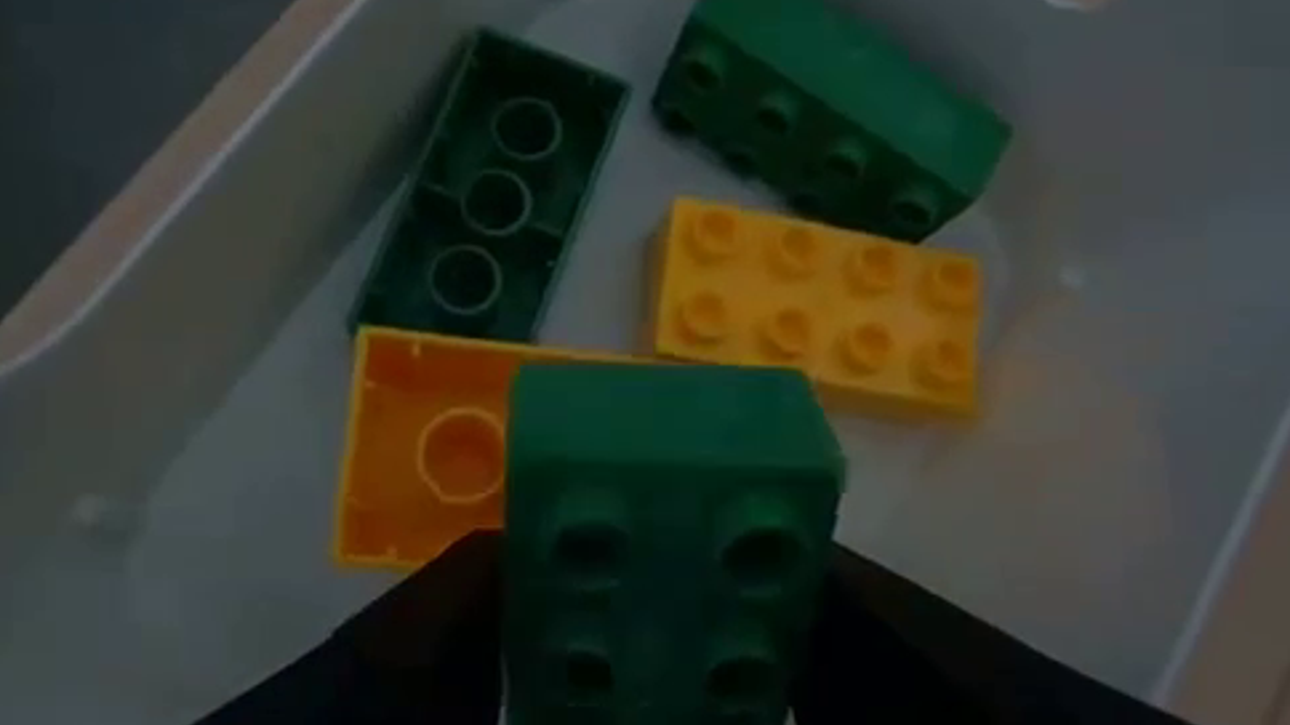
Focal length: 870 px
The distance between the lens and the green brick at (x=824, y=115) is 0.16 m.
A string stretched from the green brick at (x=824, y=115) to the orange block at (x=427, y=395) would measure 0.10 m.
The longest measurement of the green brick at (x=824, y=115) is around 0.06 m.
Of the green block at (x=678, y=467) and the orange block at (x=427, y=395), the camera is farther from the orange block.
